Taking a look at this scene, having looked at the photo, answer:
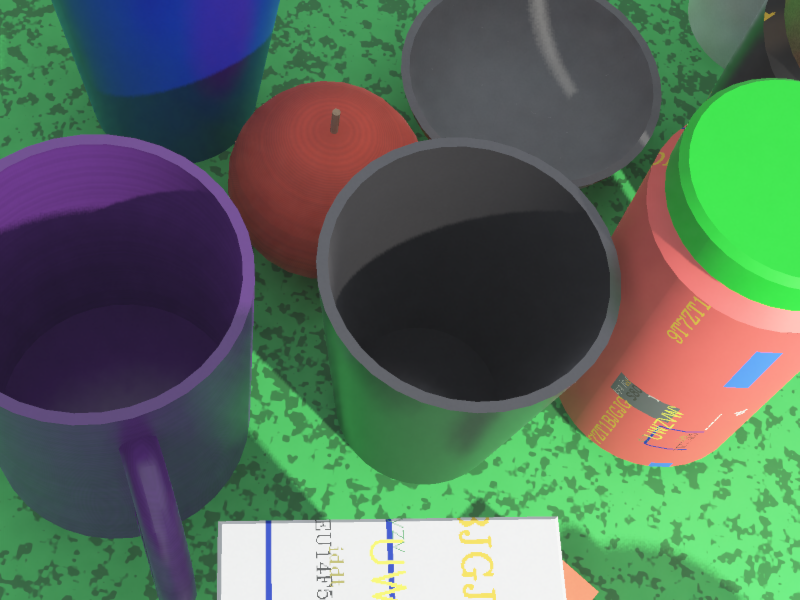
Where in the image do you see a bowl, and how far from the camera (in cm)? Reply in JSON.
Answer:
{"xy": [535, 80], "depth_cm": 47.3}

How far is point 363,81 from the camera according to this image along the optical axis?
0.47m

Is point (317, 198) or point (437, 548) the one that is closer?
point (437, 548)

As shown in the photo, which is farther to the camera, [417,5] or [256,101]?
[417,5]

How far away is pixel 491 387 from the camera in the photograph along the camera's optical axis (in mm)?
416

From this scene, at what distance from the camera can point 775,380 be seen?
34.7cm

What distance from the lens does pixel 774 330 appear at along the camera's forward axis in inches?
12.31

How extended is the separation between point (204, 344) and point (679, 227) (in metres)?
0.17

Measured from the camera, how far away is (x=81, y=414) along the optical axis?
294 mm

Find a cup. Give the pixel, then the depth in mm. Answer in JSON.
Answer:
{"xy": [458, 301], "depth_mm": 406}

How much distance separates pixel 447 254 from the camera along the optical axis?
38.7 cm

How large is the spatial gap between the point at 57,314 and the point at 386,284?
0.11m

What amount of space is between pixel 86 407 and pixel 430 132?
0.15 metres

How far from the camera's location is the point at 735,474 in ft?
1.37

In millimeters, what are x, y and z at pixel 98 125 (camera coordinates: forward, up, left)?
(446, 62, 108)

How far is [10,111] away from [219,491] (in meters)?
0.16

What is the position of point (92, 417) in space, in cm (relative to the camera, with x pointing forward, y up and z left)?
(29.4, -2.8, 7.2)

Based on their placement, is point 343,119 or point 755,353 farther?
point 343,119

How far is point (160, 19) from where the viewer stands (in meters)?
0.35
